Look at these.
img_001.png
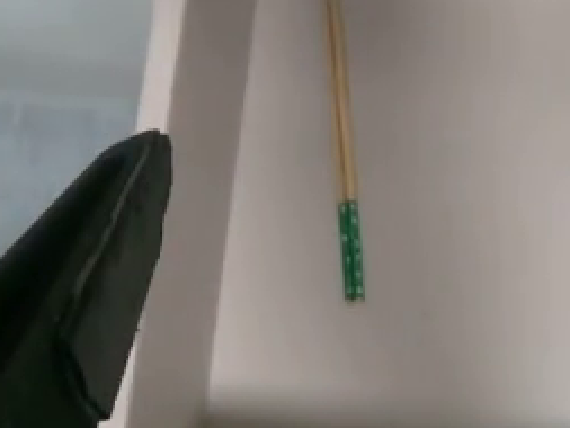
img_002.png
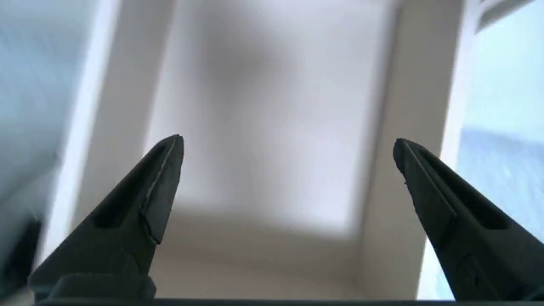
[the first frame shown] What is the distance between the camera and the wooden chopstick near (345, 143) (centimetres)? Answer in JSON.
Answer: {"value_cm": 54.6}
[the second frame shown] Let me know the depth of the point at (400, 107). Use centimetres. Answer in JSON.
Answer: {"value_cm": 33.8}
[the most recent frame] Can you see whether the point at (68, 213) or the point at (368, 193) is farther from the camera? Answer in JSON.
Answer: {"value": "point at (368, 193)"}
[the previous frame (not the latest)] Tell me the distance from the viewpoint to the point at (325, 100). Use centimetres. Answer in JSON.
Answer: {"value_cm": 55.3}
